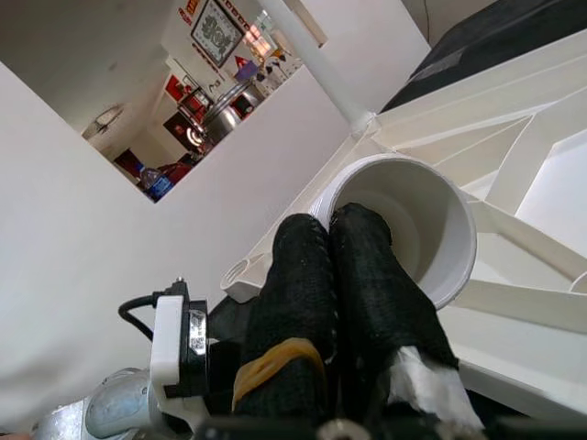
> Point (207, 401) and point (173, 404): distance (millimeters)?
Measured in 3D, the distance from point (207, 401) to point (173, 404) is 26 millimeters.
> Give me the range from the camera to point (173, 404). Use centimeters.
Point (173, 404) is at a depth of 23.1 centimeters.
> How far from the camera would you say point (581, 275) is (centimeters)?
The estimated depth of point (581, 275) from the camera is 19.7 centimeters.
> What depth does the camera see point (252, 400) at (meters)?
The range from the camera to point (252, 400) is 0.066 meters.
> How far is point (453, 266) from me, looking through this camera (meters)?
Point (453, 266) appears at a camera distance of 0.100 meters.
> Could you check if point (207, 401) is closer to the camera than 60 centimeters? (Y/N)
Y
